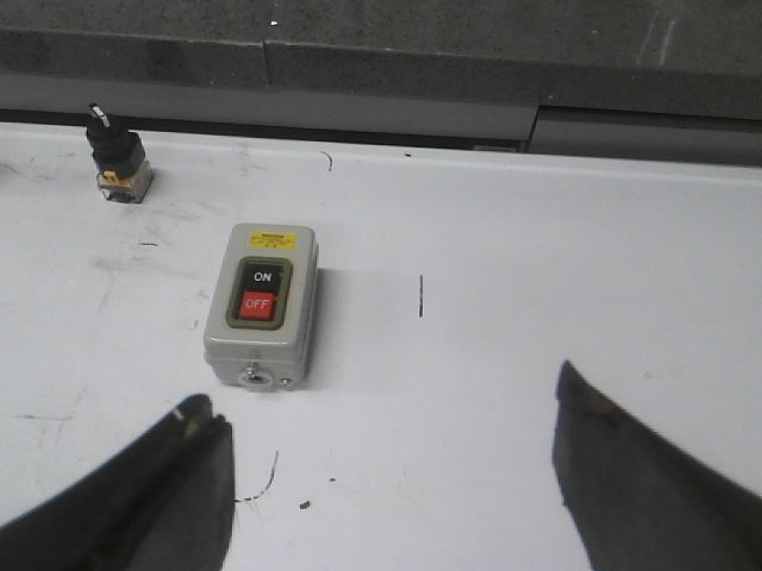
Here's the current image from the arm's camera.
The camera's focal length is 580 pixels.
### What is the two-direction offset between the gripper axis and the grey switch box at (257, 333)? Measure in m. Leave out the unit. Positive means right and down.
(-0.073, 0.080)

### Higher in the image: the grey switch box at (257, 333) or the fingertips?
the grey switch box at (257, 333)

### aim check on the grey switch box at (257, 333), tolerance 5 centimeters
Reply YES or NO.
NO

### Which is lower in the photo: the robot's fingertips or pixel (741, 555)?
pixel (741, 555)

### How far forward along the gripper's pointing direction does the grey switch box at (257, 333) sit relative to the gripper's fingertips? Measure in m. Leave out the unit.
0.202

